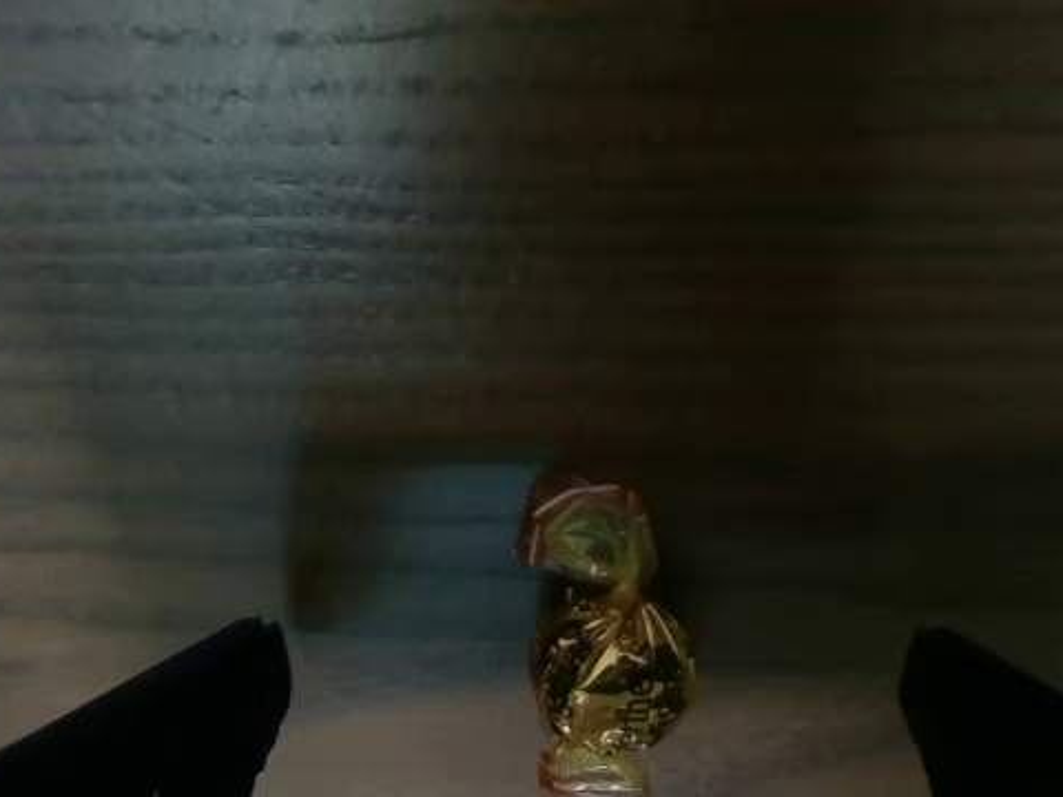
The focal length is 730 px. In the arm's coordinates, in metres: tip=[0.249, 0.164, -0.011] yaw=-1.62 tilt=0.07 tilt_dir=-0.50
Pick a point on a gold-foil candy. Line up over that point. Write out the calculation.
Gold-foil candy: pixel (607, 667)
Spot straight below the gripper: (605, 628)
Gap right in the image ≈ 0.000 m
Gap up in the image ≈ 0.000 m
Image right, in the arm's axes = (cos(yaw), sin(yaw)) = (cos(-1.62), sin(-1.62)) = (-0.049, -0.999)
Image up, in the arm's axes = (-sin(yaw), cos(yaw)) = (0.999, -0.049)
Move = gap right * image right + gap up * image up = 0.000 * (-0.049, -0.999) + 0.000 * (0.999, -0.049) = (0.000, 0.000) m
Goal = tip + move = (0.249, 0.164) + (0.000, 0.000) = (0.249, 0.164) m
Length of the move = sqrt(0.000^2 + 0.000^2) = 0.000 m
Lined up already (within 0.02 m)? 0.000 < 0.02, so yes
